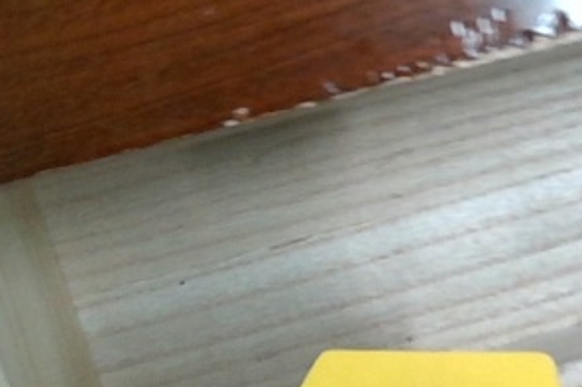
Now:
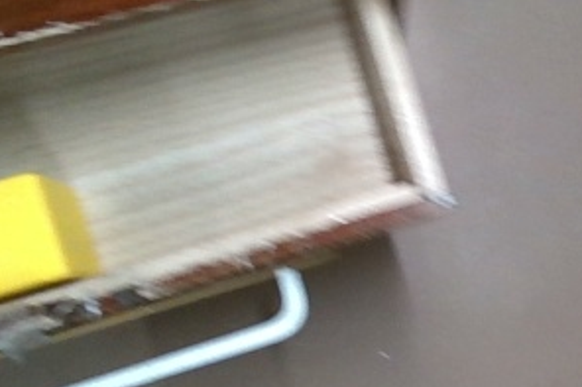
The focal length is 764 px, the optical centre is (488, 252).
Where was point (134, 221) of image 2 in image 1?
[547, 262]
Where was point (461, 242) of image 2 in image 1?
out of view
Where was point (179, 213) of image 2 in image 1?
out of view
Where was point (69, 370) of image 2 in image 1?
out of view
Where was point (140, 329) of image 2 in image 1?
hidden
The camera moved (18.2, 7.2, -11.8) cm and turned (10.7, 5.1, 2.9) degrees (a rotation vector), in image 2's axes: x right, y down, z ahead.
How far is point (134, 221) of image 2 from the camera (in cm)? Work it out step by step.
Match in image 1: (547, 262)
Lens distortion: small
Without the rotation = (547, 262) rotated by (-10.7, -5.1, -2.9) degrees = (483, 405)
Shift in x = 483 - 134 = 349 px
Pixels from centre = 483 - 488 = -5 px
Depth = (focal length * move right - pixels from centre * move ahead) / shift = (764 * 18.2 - (-5) * (-11.8)) / 349 = (13904.8 - 59) / 349 = 13845.8 / 349 = 39.7 cm
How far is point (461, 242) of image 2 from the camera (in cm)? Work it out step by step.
Match in image 1: out of view, so can't triangulate
Depth by eye: about 53.6 cm
